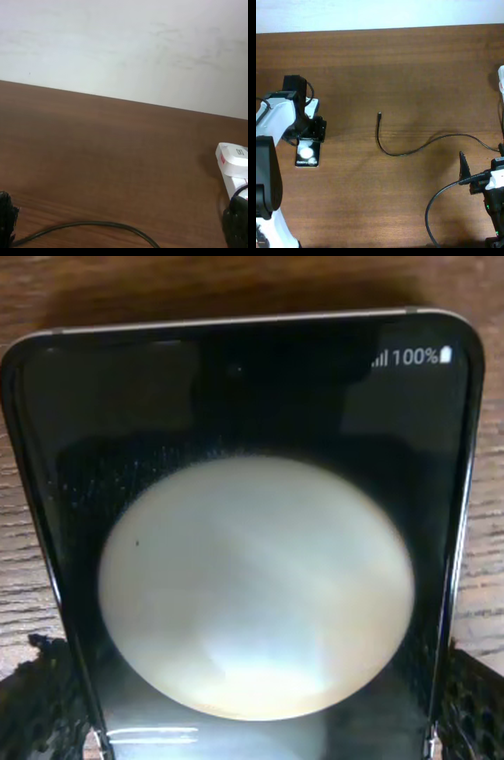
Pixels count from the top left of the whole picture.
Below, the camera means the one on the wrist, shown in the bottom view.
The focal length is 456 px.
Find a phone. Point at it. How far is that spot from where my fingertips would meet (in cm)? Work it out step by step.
Where the fingertips would meet: at (266, 669), depth ≈ 9.5 cm
Phone: at (241, 536), depth ≈ 7.5 cm
Forward = object depth − fingertip depth = 7.5 − 9.5 = -2.0 cm
Right of the fingertips ≈ -0.4 cm
Down from the fingertips ≈ -2.9 cm
Total distance = √(forward² + right² + down²) = √((-2.0)² + (-0.4)² + (-2.9)²) = 3.5 cm
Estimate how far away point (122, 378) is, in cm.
6.8
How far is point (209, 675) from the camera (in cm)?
8.3
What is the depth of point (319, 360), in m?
0.068
